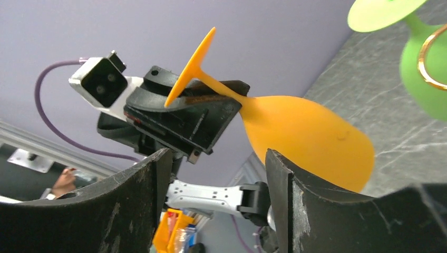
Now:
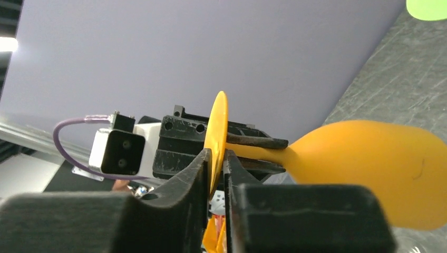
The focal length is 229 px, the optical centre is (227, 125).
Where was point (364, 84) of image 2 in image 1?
[316, 96]
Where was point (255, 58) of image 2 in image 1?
[223, 60]
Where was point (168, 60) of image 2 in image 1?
[137, 51]
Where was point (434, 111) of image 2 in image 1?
[367, 121]
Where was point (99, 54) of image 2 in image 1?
[61, 33]
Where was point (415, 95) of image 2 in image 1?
[354, 107]
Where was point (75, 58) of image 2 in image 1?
[31, 33]
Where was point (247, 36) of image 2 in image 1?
[217, 38]
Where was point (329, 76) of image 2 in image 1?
[287, 85]
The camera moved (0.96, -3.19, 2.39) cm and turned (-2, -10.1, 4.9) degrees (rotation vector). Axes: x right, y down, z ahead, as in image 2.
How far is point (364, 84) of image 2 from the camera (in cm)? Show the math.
Match in image 1: (316, 96)
Lens distortion: small
Without the rotation = (316, 96) rotated by (2, 10.1, -4.9) degrees = (364, 75)
Parallax in y = 75 - 84 = -9 px, too small to triangulate
Depth ≈ 63.5 cm
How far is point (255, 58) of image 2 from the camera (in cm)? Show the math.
Match in image 1: (223, 60)
Lens distortion: small
Without the rotation = (223, 60) rotated by (2, 10.1, -4.9) degrees = (258, 49)
Parallax in y = 49 - 58 = -9 px, too small to triangulate
Depth ≈ 64.9 cm
